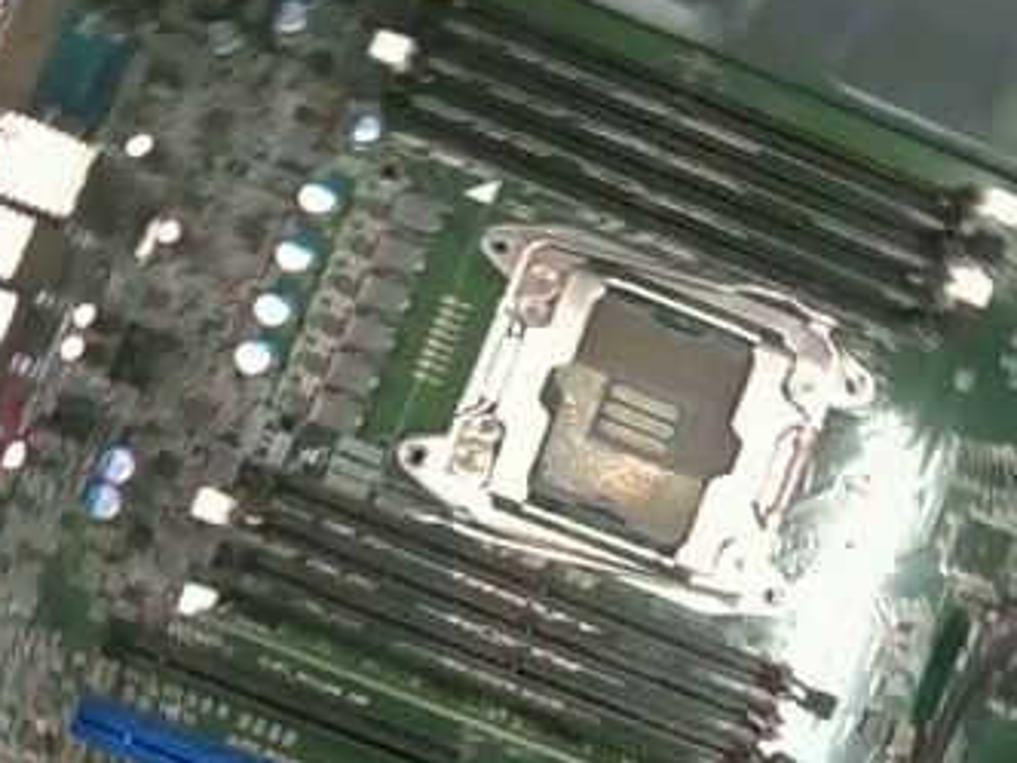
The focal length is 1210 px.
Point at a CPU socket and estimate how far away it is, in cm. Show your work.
Position in the image: (641, 412)
Edge pixels: (479, 365), (804, 476)
Span in the image = √((804 − 479)² + (476 − 365)²) = 343 px
Actual span ≈ 8.6 cm
Depth = focal length × actual span / span in the image = 1210 × 8.6 / 343 = 30.3 cm
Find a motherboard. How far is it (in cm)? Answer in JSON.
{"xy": [552, 424], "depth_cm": 30.0}
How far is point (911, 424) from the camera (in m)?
0.306
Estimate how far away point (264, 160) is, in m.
0.302
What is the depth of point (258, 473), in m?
0.291
